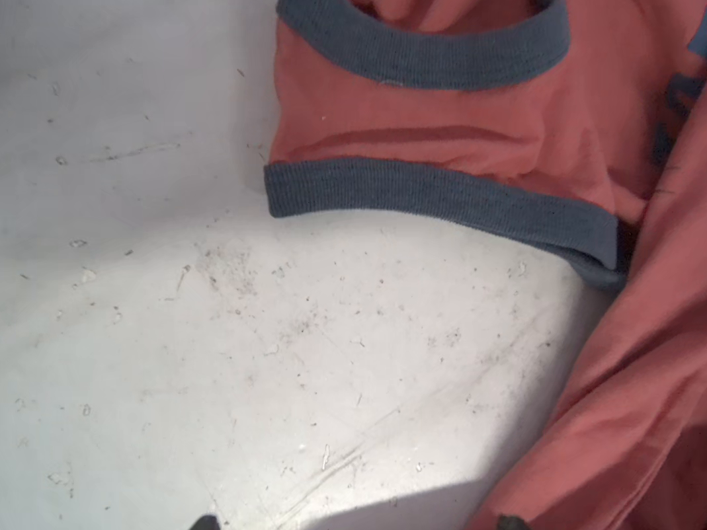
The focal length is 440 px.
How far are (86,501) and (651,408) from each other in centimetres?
23.0

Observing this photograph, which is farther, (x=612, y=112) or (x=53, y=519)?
(x=612, y=112)

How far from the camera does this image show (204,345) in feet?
0.556

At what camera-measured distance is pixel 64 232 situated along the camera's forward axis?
15.8 cm

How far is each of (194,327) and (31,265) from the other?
0.056m

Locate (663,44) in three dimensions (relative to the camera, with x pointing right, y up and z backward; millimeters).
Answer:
(135, 89, -194)

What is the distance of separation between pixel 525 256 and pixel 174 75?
154mm

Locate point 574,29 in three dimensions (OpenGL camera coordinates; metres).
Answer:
(0.095, 0.094, -0.192)

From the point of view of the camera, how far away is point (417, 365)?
18.7cm

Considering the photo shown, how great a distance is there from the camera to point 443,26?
0.593 ft

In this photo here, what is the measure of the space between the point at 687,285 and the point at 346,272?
0.466ft

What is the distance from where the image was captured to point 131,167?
6.36 inches

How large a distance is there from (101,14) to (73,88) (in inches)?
0.99

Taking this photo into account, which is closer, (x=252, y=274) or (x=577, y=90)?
(x=252, y=274)

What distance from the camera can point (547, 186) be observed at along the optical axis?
0.192 meters

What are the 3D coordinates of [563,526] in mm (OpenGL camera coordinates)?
(93, -109, -188)

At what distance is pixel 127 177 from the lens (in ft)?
0.529

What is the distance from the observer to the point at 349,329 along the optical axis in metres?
0.181

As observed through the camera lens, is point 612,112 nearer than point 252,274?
No

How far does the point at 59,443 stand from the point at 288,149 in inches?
5.12

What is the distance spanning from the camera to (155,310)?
6.51 inches
